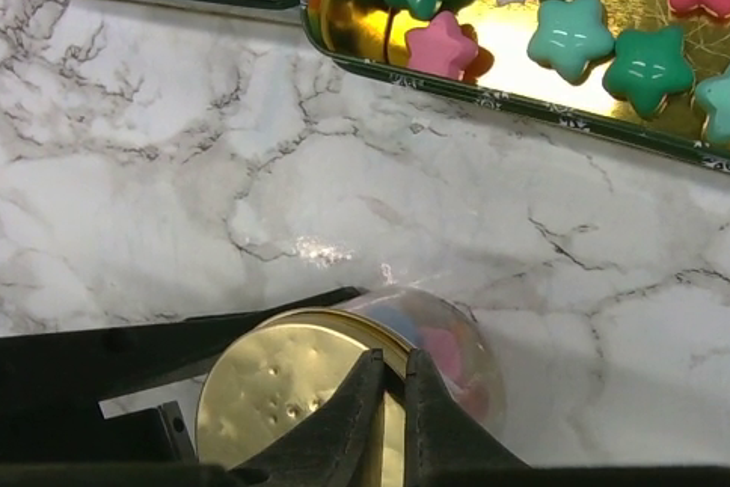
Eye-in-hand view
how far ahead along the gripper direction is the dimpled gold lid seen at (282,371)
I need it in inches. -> 0.3 inches.
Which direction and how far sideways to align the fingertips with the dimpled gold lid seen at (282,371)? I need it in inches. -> Left by 1.3 inches.
